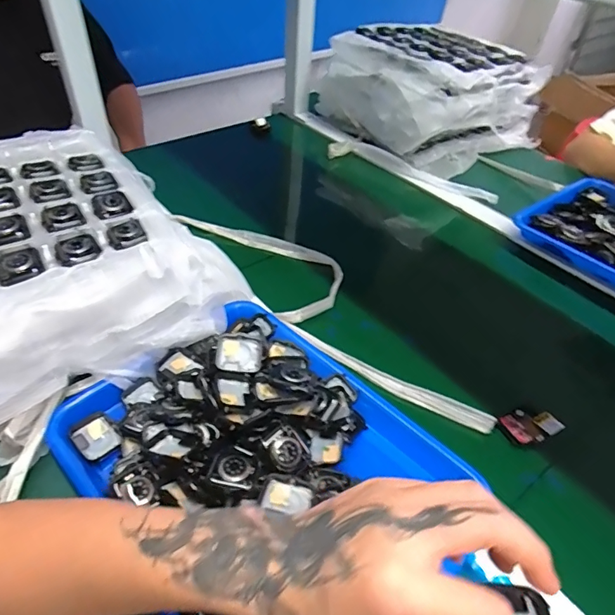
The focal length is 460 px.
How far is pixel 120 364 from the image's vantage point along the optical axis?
0.45m

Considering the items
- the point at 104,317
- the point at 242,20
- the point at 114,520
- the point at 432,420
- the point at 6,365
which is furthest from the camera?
the point at 242,20

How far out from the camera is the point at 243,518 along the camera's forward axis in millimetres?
258

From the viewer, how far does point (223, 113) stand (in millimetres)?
1602

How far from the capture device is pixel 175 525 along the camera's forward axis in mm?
265

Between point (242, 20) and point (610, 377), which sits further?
point (242, 20)

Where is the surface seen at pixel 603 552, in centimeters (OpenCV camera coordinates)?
(24.8, 20.6, 39.7)

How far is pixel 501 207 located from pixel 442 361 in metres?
0.38

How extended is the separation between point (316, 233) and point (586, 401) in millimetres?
686

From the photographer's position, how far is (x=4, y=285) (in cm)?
38.1

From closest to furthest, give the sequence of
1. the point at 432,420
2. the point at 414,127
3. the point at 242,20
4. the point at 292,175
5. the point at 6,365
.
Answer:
the point at 6,365
the point at 432,420
the point at 414,127
the point at 292,175
the point at 242,20

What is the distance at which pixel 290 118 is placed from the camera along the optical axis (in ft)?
3.23

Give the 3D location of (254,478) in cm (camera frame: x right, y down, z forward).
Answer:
(-4.3, 13.8, 37.0)

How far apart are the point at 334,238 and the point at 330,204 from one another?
0.09 metres

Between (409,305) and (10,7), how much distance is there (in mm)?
990

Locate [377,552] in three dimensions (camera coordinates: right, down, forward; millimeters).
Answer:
(30, 107, 202)

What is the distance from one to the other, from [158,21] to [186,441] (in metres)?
1.02

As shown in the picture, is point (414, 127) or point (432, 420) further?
point (414, 127)

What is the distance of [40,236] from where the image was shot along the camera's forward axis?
1.395 ft

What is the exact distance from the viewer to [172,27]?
3.566 ft

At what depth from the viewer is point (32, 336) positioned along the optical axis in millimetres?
382

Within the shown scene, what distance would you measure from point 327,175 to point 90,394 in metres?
0.75

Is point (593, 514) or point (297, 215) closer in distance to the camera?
point (593, 514)
